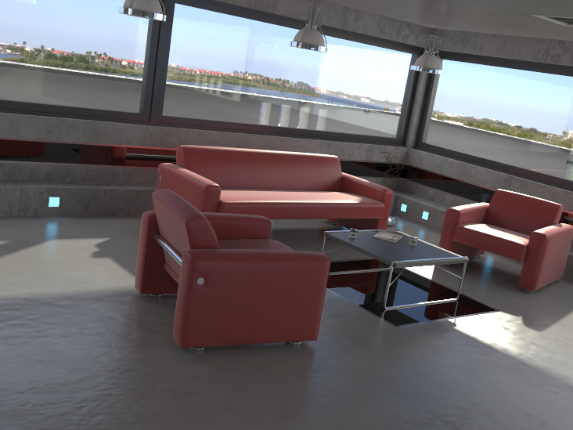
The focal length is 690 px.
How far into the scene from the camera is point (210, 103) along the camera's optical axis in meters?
8.53

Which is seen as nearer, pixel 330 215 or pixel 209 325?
pixel 209 325

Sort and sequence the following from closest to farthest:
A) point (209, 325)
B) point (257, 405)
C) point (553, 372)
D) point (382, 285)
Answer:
point (257, 405) < point (209, 325) < point (553, 372) < point (382, 285)

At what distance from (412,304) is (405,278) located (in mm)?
852

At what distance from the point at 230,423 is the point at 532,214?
529 cm

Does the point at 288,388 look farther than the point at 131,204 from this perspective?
No

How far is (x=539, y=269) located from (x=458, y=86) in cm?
382

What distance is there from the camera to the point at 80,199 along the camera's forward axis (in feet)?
24.3

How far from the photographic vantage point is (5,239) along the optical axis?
20.6ft

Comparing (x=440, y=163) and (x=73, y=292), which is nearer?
(x=73, y=292)

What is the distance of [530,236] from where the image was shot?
23.4ft

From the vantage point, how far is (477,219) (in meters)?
8.02

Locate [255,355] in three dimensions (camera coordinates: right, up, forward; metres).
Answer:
(-0.21, -0.94, 4.66)

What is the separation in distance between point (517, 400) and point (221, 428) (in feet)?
6.85

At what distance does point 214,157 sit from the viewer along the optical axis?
764 centimetres

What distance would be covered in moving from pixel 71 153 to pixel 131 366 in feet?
12.8

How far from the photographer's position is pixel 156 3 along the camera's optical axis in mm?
5880

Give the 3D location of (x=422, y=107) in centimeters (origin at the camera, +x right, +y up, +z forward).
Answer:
(206, 163, 1050)

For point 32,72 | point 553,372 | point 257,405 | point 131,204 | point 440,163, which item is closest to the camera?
point 257,405

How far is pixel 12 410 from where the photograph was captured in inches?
140

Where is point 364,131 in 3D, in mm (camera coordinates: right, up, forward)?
(1142, 1214, 10153)

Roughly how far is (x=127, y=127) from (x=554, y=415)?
17.7ft

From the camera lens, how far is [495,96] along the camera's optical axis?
9.53 m
